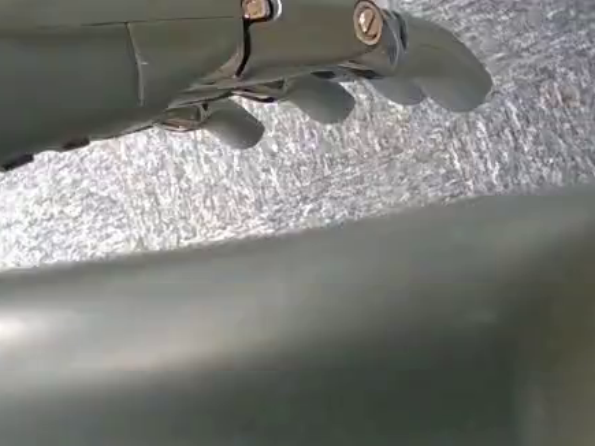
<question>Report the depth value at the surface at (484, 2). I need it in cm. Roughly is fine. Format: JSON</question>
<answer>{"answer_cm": 60}</answer>
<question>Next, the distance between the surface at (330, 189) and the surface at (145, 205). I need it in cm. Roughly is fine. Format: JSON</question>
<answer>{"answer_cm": 27}</answer>
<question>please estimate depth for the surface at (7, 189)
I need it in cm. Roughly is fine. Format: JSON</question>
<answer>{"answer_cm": 90}</answer>
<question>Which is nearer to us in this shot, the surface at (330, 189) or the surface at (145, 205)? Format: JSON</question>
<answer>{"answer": "surface at (330, 189)"}</answer>
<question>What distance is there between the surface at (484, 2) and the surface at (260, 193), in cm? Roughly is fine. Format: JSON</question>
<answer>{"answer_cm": 32}</answer>
